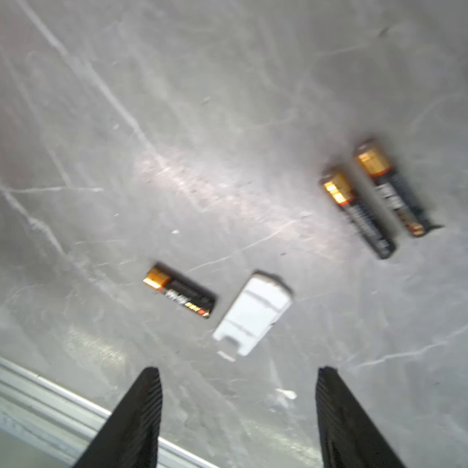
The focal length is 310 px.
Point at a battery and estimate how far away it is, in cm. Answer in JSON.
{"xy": [335, 182], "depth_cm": 12.7}
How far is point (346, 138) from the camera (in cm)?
12.7
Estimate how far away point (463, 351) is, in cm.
15.7
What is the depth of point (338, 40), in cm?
11.4
